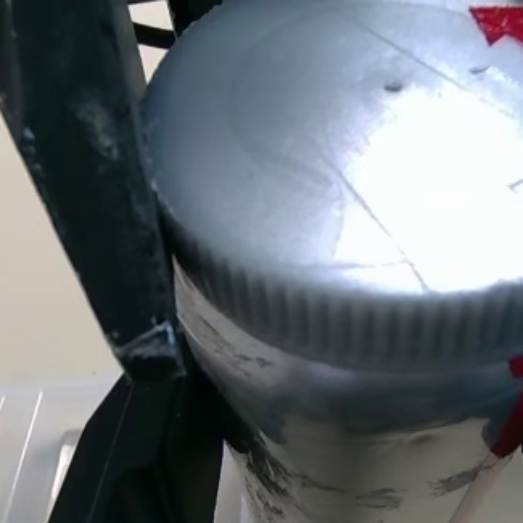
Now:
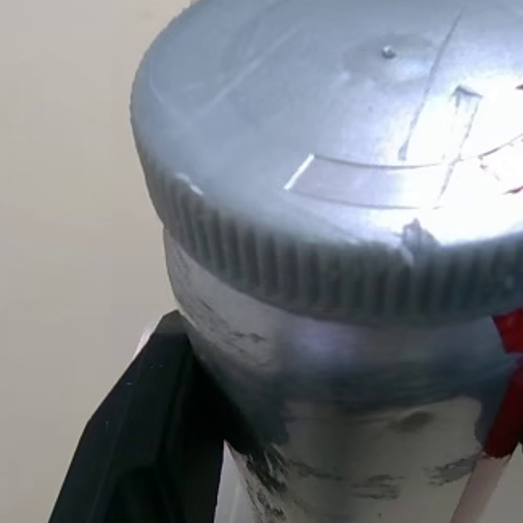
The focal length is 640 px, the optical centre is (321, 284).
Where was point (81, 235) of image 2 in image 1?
out of view
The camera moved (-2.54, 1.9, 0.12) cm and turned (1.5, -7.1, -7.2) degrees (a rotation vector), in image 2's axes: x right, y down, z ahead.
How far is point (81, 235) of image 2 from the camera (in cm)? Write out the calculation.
Match in image 1: out of view, so can't triangulate
Depth by eye ≈ 35.1 cm
